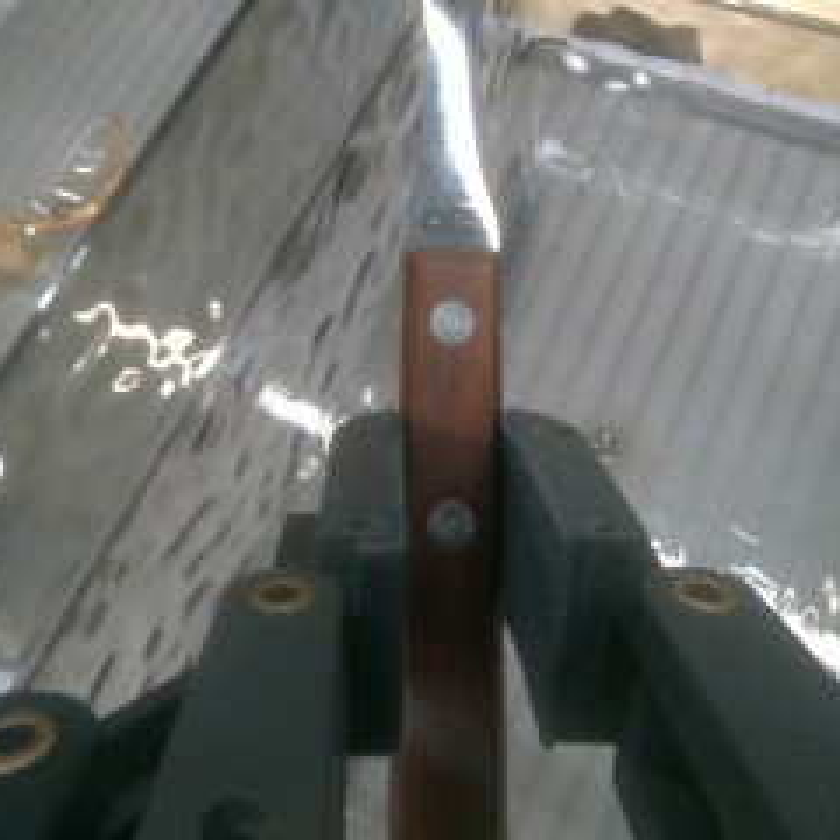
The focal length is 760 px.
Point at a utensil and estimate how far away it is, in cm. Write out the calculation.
Position in the image: (449, 757)
Edges: (404, 420), (498, 420)
Size in the image = 498 - 404 = 94 px
True size ~ 1.1 cm
Depth = focal length * true size / size in the image = 760 * 1.1 / 94 = 8.9 cm
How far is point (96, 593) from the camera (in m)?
0.139
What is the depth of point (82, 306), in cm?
16.4
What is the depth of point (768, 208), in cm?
22.6
